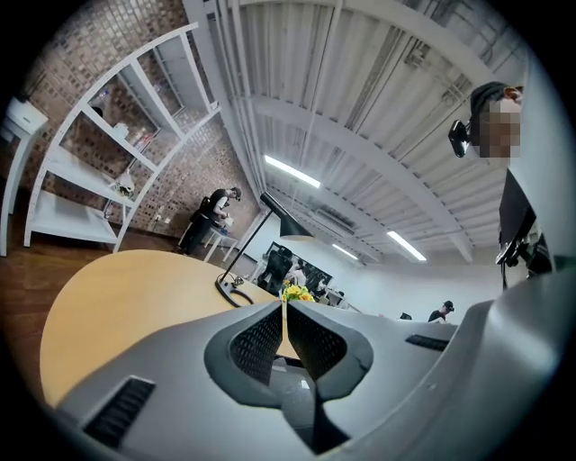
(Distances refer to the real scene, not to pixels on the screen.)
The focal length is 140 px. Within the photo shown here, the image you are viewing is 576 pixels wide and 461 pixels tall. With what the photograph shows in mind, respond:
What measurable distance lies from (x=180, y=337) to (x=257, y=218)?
17.867 feet

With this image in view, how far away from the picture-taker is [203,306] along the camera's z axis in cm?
34.8

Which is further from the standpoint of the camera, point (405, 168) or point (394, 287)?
point (394, 287)

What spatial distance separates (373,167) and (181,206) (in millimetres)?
3331

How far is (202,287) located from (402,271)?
16.312 feet

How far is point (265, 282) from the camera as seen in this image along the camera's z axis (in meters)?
2.180

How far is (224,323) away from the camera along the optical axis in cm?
6.4

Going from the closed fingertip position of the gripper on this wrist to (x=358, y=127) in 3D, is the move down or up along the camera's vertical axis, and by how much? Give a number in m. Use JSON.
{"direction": "up", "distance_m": 1.478}

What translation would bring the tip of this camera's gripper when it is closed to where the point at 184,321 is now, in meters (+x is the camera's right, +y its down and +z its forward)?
(-0.259, 0.174, 0.134)

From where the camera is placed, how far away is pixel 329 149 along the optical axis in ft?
7.177

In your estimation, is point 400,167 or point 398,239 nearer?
point 400,167

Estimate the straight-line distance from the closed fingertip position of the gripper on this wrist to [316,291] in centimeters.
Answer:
521.0

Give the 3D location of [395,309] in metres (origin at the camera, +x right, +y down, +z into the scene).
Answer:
(2.964, 2.249, 2.864)

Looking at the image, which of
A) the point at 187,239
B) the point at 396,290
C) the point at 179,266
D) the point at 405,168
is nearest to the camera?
the point at 179,266

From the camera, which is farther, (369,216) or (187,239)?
(369,216)

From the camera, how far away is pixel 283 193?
15.450 feet

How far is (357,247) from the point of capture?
4530 mm

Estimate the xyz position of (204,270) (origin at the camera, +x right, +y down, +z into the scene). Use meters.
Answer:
(-0.409, 0.208, 0.591)

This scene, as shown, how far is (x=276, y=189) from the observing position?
473.1 centimetres

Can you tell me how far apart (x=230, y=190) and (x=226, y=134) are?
1.164 meters

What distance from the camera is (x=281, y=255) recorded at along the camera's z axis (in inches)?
89.16

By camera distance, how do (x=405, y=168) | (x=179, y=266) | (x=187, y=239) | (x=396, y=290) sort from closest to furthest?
1. (x=179, y=266)
2. (x=405, y=168)
3. (x=187, y=239)
4. (x=396, y=290)

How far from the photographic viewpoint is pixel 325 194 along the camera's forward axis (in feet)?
10.866

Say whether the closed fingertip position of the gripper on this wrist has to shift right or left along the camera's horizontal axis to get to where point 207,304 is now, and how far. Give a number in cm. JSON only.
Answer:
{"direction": "left", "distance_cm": 26.9}

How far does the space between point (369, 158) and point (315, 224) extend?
11.088 ft

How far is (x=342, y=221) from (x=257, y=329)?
4.409m

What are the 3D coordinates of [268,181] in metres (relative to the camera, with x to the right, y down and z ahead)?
(-0.679, -1.612, 4.520)
